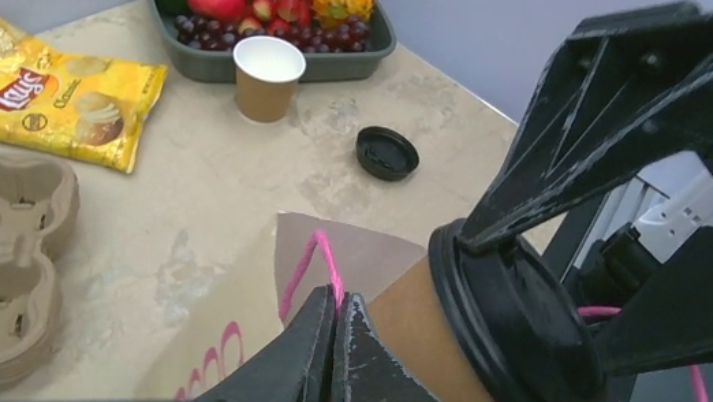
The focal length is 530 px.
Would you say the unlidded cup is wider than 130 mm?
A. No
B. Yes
A
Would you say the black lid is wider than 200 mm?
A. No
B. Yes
A
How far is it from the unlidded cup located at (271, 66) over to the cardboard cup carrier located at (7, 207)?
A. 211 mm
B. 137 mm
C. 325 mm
C
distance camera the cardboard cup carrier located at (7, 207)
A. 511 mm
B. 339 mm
A
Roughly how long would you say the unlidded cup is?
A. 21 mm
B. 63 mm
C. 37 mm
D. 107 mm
D
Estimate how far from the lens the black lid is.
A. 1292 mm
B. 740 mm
B
